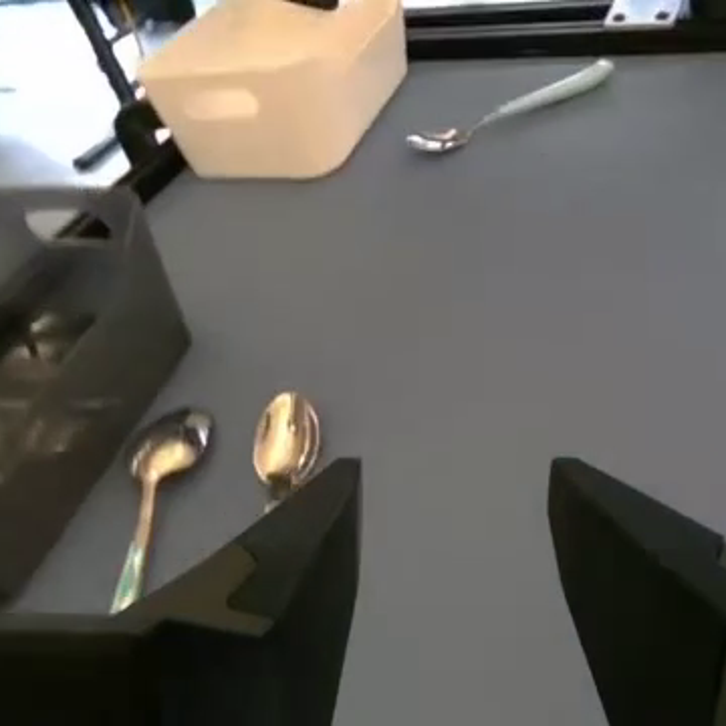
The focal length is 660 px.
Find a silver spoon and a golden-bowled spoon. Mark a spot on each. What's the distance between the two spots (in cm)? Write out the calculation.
Silver spoon: at (170, 444), depth ≈ 28.6 cm
Golden-bowled spoon: at (285, 436), depth ≈ 26.9 cm
Offset in the image plane ≈ 5.4 cm
Depth offset = 28.6 - 26.9 = 1.7 cm
Distance = √(offset in the image plane² + depth offset²) = √(5.4² + 1.7²) = 5.7 cm
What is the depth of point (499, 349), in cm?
29.7
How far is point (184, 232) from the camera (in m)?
0.42
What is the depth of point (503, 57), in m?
0.51
